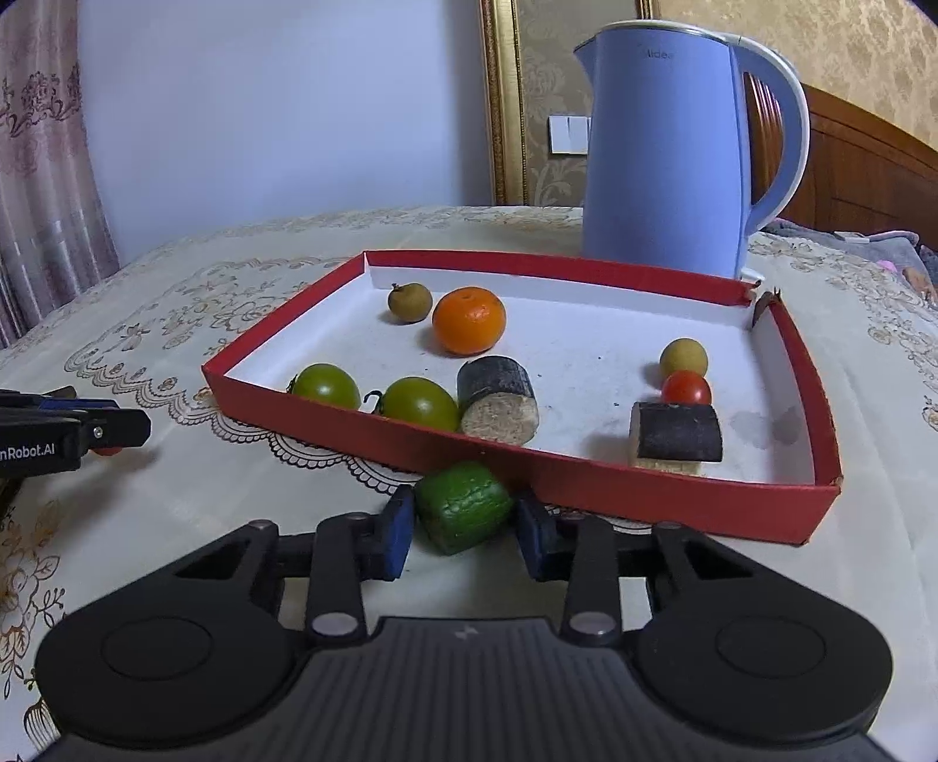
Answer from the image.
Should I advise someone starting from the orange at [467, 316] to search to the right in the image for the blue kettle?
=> Yes.
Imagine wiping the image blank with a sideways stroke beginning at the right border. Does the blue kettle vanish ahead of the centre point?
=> Yes.
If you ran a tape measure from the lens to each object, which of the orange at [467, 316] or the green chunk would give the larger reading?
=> The orange.
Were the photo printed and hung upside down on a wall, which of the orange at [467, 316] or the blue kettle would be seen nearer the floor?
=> The blue kettle.
